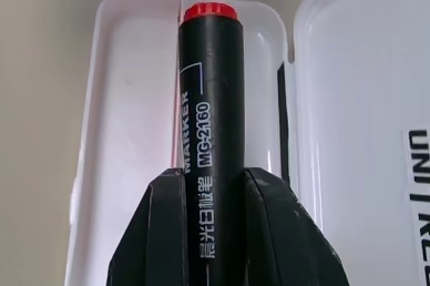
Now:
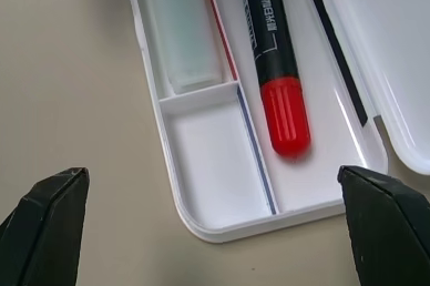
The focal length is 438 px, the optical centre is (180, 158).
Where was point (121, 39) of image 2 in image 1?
[52, 196]
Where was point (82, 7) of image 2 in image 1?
[19, 138]
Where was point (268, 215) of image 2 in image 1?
out of view
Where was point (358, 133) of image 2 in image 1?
out of view
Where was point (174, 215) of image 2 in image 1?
out of view
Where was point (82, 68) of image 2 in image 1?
out of view
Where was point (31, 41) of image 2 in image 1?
out of view
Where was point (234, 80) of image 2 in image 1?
out of view
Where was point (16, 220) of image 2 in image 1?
on the gripper
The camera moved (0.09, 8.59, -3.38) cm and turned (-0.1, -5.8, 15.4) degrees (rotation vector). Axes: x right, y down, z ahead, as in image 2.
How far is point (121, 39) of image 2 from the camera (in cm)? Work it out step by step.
Match in image 1: (52, 196)
Lens distortion: small
Without the rotation = (52, 196) rotated by (0.1, 5.8, -15.4) degrees = (113, 220)
Shift in y = 220 - 39 = 181 px
Pixels from centre = 220 - 158 = 62 px
Depth = (focal length * move down - pixels from centre * move ahead) / shift = (438 * 8.59 - 62 * (-3.38)) / 181 = (3762.42 - (-209.56)) / 181 = 3971.98 / 181 = 21.9 cm
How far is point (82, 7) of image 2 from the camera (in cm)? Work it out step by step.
Match in image 1: (19, 138)
Lens distortion: small
Without the rotation = (19, 138) rotated by (0.1, 5.8, -15.4) degrees = (68, 174)
Shift in y = 174 - 7 = 167 px
Pixels from centre = 174 - 158 = 16 px
Depth = (focal length * move down - pixels from centre * move ahead) / shift = (438 * 8.59 - 16 * (-3.38)) / 167 = (3762.42 - (-54.08)) / 167 = 3816.5 / 167 = 22.9 cm
